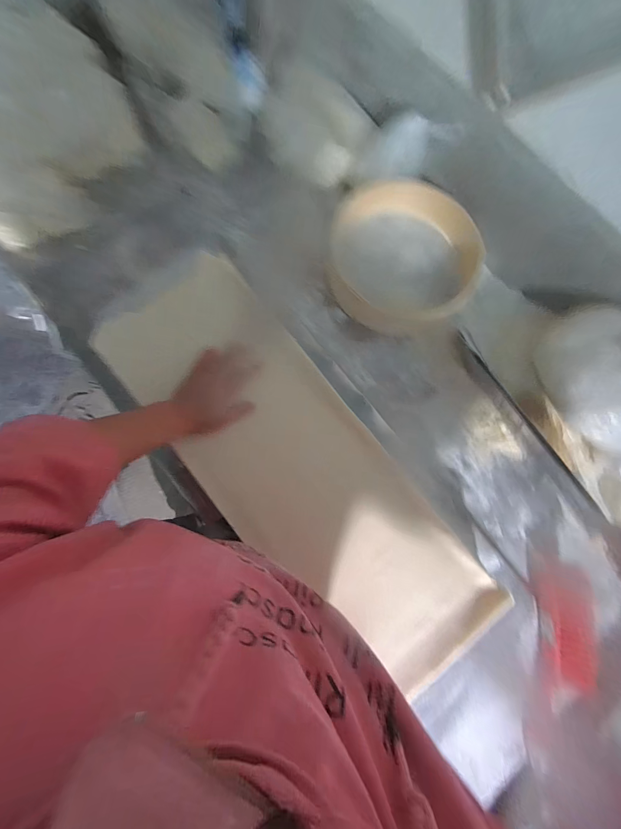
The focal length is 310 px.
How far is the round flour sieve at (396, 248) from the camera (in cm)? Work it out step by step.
Edge pixels: (326, 257), (484, 257)
Actual size ≈ 33.2 cm
Size in the image = 484 − 326 = 158 px
Depth = focal length × actual size / size in the image = 310 × 33.2 / 158 = 65.1 cm
